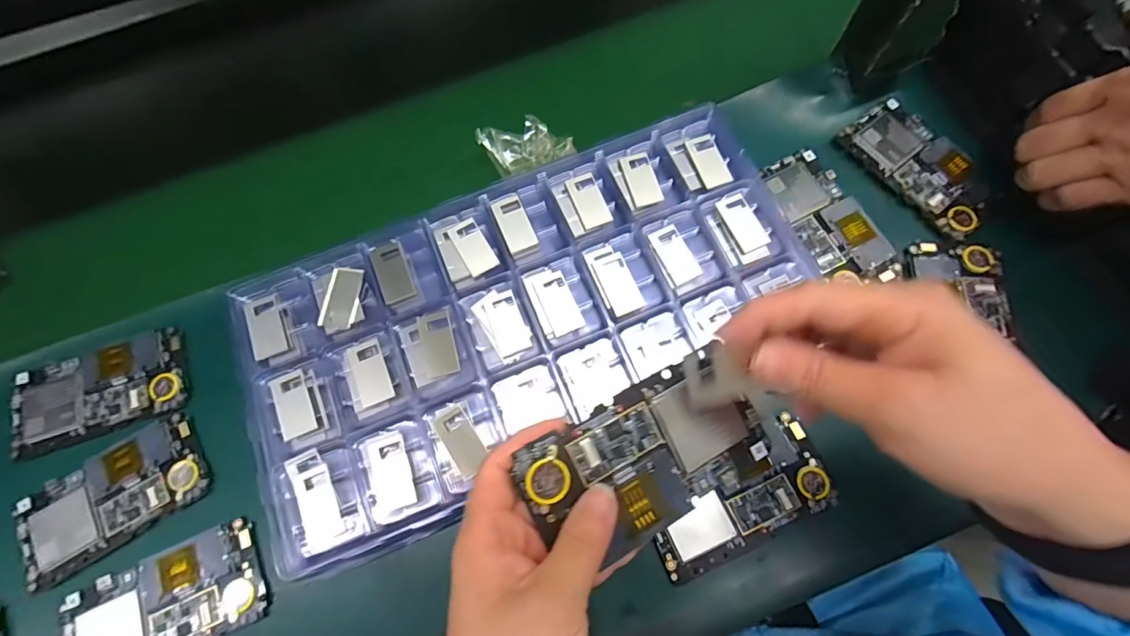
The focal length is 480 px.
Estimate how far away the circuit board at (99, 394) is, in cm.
36.2
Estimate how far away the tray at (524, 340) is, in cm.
34.4
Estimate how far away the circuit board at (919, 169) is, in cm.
38.9
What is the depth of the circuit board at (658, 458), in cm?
23.7
